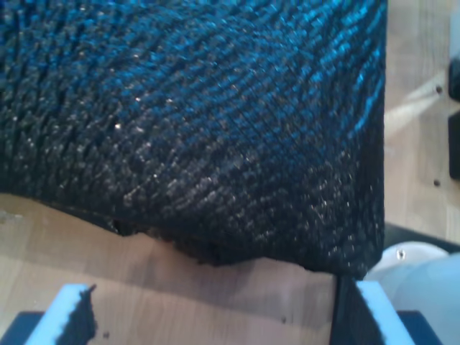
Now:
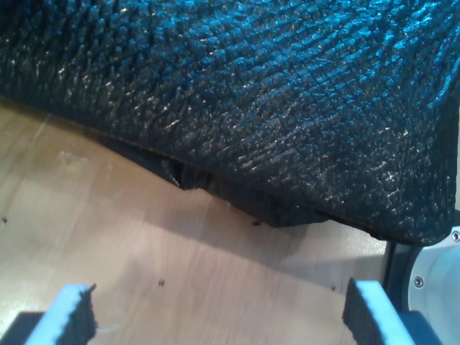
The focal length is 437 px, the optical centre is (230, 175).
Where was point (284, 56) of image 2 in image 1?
[200, 101]
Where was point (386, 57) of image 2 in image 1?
[303, 90]
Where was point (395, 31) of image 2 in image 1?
[312, 64]
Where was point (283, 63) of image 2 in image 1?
[200, 109]
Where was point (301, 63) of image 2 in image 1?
[218, 106]
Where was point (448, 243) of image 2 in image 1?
[392, 263]
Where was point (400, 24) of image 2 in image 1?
[317, 55]
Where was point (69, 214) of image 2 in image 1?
[5, 275]
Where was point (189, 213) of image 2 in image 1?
[131, 260]
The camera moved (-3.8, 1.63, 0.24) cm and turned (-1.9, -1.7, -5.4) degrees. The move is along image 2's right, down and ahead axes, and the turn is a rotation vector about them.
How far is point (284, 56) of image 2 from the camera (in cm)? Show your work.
In image 1: (200, 101)
Lens distortion: small
Corrected for the turn = (200, 101) rotated by (1.9, 1.7, 5.4) degrees = (221, 84)
Disparity in x = 221 - 284 = -63 px
Pixels from centre = 221 - 230 = -9 px
Depth = (focal length × move right - pixels from centre × move ahead) / disparity = (437 × (-3.8) - (-9) × 0.24) / (-63) = (-1660.6 - (-2.16)) / (-63) = -1658.44 / (-63) = 26.3 cm
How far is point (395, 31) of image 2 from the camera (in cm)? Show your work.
In image 1: (312, 64)
Lens distortion: small
Corrected for the turn = (312, 64) rotated by (1.9, 1.7, 5.4) degrees = (337, 57)
Disparity in x = 337 - 395 = -58 px
Pixels from centre = 337 - 230 = 107 px
Depth = (focal length × move right - pixels from centre × move ahead) / disparity = (437 × (-3.8) - 107 × 0.24) / (-58) = (-1660.6 - 25.68) / (-58) = -1686.28 / (-58) = 29.1 cm
